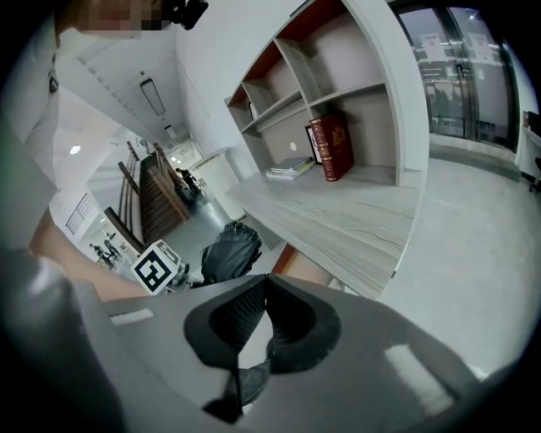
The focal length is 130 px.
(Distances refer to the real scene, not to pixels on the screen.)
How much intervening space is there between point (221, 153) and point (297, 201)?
1184 millimetres

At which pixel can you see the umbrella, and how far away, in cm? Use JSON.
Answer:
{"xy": [229, 249], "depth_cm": 24.6}

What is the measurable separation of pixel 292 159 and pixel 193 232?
73.55 inches

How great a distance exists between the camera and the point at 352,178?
0.410m

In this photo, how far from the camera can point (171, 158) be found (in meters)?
3.689

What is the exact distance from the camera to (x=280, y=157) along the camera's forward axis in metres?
0.903

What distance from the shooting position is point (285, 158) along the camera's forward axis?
0.868 metres

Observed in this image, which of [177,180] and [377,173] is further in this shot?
[177,180]

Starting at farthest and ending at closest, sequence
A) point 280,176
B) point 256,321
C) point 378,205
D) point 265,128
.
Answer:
point 265,128 > point 280,176 > point 378,205 > point 256,321

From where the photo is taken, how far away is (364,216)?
267 millimetres

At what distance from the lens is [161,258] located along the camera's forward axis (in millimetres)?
167

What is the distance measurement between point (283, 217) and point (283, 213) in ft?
0.076

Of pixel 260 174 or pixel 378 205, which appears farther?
pixel 260 174

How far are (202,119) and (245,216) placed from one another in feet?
6.215

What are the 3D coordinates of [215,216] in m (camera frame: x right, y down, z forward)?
(-0.834, 0.061, 1.953)

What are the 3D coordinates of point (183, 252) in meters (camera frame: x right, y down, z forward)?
(-1.172, 0.541, 1.529)

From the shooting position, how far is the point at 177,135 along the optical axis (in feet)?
11.562

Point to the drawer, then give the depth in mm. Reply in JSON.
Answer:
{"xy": [292, 260], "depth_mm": 425}

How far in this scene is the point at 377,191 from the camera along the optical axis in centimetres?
30.4
